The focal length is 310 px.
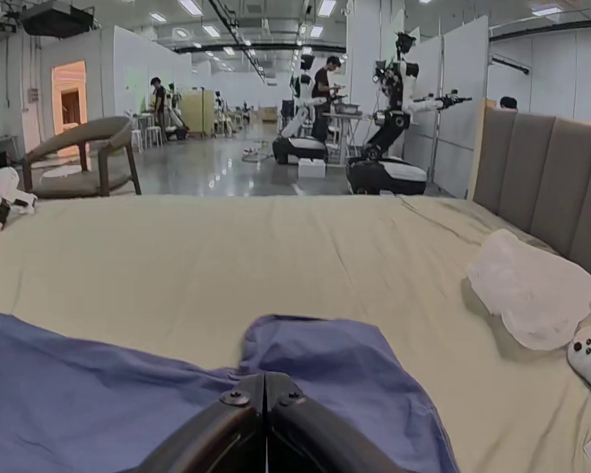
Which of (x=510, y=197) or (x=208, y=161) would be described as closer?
(x=510, y=197)

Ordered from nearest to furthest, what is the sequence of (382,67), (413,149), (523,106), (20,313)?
(20,313) → (382,67) → (413,149) → (523,106)

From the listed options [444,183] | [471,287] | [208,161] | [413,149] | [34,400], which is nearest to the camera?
[34,400]

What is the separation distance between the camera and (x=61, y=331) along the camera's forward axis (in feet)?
1.08

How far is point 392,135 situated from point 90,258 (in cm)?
252.4

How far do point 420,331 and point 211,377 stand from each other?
281mm

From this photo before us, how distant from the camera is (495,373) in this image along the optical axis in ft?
1.02

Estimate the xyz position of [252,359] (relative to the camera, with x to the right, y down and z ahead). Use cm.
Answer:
(-4.6, 13.7, 32.3)

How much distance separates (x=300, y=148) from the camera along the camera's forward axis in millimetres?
3853

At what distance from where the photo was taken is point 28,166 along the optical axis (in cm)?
120.2

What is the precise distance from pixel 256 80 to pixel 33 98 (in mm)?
5622

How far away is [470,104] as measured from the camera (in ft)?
7.65

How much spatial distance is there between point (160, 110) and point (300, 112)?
13.852ft

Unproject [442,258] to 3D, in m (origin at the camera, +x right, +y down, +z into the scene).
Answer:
(0.309, 0.045, 0.597)

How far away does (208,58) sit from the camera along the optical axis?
22.193ft

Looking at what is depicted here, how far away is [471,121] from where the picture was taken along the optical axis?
2.36 m

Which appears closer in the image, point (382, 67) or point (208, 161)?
point (382, 67)

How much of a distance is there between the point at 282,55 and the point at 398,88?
5791 mm

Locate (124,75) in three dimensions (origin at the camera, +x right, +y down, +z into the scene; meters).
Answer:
(-3.842, -3.728, 5.677)

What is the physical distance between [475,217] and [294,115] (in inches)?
138.34

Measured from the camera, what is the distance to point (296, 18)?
21.985ft

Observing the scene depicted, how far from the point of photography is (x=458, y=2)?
5.57m

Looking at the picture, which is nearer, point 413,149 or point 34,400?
point 34,400
